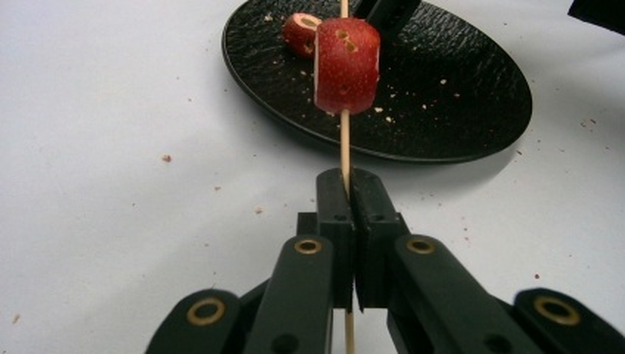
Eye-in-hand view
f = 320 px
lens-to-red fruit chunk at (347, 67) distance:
10 cm
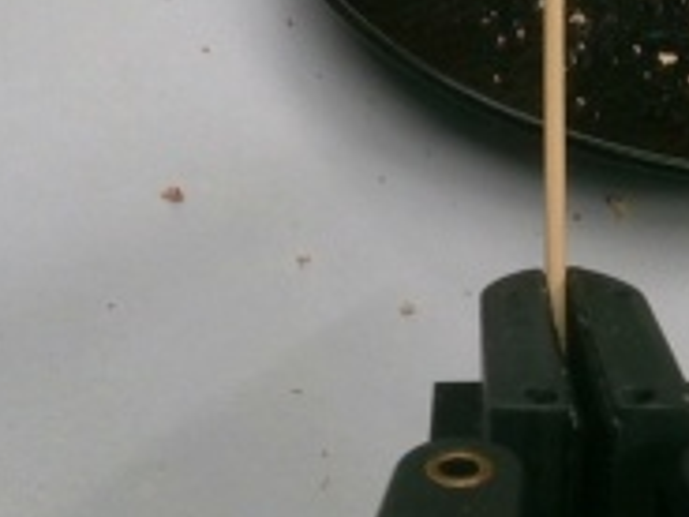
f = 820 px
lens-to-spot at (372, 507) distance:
14 cm
